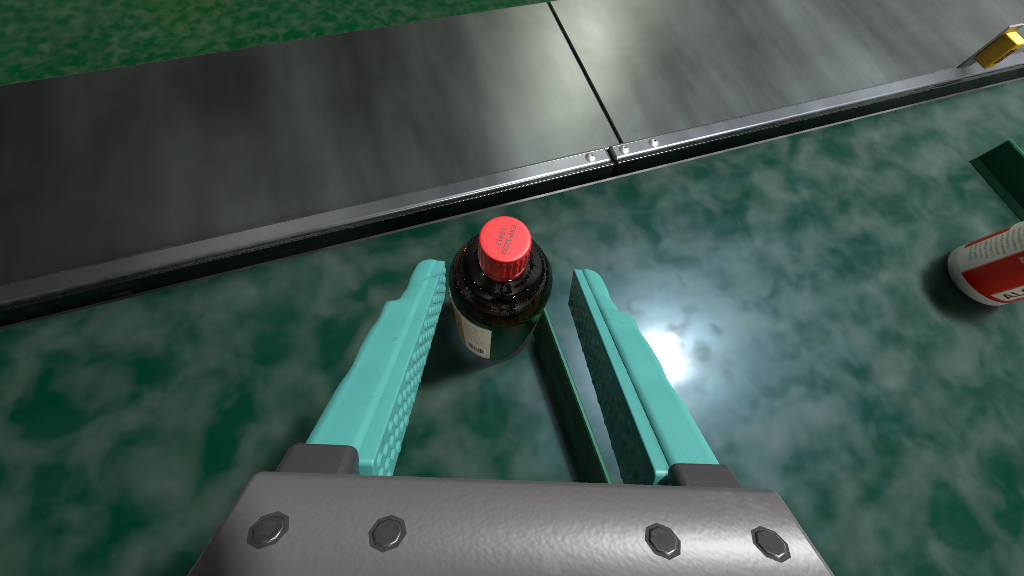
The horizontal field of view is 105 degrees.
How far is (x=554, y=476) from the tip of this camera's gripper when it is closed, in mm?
240

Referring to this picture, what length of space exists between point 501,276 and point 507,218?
0.034 meters

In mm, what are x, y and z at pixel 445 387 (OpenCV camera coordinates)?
(-61, 91, 359)

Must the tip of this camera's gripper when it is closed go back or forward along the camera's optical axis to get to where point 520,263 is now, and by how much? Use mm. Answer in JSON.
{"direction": "forward", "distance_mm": 54}

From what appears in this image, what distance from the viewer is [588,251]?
1.376ft

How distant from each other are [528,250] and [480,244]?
0.027m

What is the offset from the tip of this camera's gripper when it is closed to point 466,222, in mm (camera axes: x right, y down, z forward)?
(-47, -68, 254)

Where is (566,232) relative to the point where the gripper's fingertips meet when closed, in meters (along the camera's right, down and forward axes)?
(0.061, -0.058, 0.258)

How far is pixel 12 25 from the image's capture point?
4.691 ft

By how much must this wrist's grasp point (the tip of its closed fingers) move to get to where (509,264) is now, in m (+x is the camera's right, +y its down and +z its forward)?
(0.000, -0.011, 0.048)

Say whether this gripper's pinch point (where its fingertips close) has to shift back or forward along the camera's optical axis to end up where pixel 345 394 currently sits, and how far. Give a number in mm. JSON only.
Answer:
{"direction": "back", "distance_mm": 80}

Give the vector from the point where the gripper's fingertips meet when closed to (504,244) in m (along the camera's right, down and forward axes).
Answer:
(-0.003, -0.022, 0.049)

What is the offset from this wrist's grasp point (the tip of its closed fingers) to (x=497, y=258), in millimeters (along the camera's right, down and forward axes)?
(-6, -14, 46)

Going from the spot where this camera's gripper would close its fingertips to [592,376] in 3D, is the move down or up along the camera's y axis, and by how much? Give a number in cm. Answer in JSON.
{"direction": "down", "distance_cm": 3.0}

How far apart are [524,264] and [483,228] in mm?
32

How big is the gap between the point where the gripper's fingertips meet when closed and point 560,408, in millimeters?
224

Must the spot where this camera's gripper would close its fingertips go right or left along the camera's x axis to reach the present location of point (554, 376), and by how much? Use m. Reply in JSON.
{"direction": "right", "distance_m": 0.041}

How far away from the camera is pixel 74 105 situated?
43.1 cm

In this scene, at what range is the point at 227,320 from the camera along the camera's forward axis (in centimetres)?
36.7

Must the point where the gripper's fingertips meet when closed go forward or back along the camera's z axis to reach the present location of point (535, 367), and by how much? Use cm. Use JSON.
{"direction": "forward", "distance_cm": 20.3}
